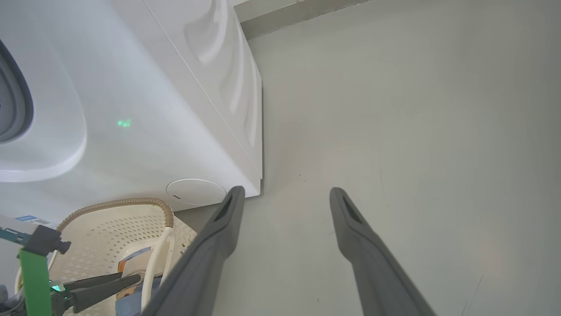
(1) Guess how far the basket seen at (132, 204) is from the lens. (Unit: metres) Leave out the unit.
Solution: 0.374
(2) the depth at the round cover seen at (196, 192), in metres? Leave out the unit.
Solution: 0.390
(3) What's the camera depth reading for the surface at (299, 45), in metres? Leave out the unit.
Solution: 0.741
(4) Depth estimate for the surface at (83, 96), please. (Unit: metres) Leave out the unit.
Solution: 0.217
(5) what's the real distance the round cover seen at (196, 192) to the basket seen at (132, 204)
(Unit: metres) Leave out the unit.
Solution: 0.111
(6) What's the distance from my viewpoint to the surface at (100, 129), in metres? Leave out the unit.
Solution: 0.254
